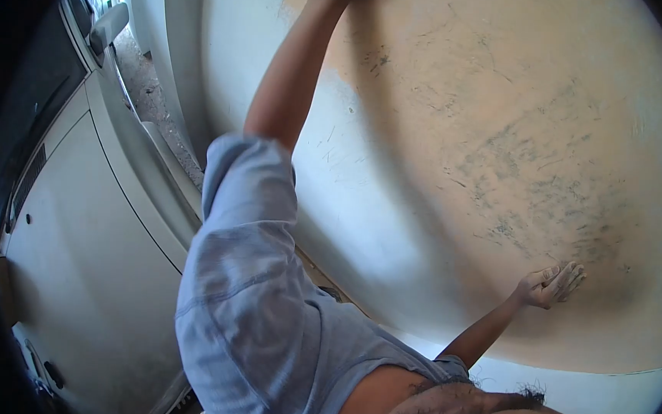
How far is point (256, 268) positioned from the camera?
174mm

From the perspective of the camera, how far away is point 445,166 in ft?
1.083

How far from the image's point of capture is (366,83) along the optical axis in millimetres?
331

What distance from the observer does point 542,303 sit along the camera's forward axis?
0.832 ft

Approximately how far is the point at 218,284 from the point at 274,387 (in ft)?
0.282

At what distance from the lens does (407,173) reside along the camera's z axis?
408 millimetres

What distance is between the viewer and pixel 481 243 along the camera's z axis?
37.1cm

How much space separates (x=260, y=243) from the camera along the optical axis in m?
0.191

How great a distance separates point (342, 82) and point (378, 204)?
11.44 inches

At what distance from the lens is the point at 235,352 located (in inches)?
5.08

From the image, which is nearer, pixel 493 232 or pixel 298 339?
pixel 298 339

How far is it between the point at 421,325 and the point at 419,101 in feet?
3.162

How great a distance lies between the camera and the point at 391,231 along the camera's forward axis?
0.573 meters

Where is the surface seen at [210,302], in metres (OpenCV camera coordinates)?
(-0.086, 0.066, 0.141)

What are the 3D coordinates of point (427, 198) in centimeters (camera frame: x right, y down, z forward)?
(17.8, -1.6, 40.9)

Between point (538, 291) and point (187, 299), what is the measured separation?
478 mm

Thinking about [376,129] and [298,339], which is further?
[376,129]

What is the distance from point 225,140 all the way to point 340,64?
0.728ft

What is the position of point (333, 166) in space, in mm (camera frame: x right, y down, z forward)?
(6, -97, 565)

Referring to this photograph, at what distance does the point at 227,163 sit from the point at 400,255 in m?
0.521
